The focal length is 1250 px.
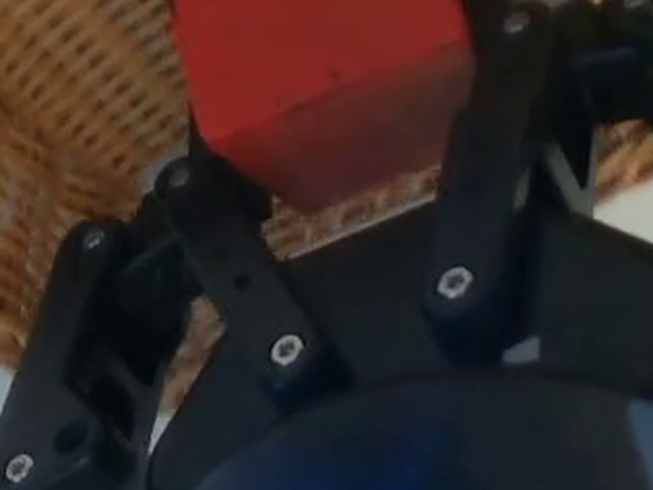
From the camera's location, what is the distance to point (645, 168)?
302mm

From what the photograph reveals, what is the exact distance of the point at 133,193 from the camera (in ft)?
1.24

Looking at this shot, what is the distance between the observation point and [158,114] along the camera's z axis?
358 mm

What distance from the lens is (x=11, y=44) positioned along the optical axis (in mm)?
340

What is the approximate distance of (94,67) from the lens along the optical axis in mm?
348

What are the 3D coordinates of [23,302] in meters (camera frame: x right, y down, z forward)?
(-0.084, 0.016, 0.343)

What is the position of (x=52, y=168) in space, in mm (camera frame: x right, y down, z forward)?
(-80, -22, 361)

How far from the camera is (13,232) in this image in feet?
1.14

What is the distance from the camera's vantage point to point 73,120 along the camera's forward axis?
0.36 meters

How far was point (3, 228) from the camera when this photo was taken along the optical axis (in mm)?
344

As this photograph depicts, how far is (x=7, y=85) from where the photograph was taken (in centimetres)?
34.7

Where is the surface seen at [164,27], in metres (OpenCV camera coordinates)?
(-0.044, -0.059, 0.338)
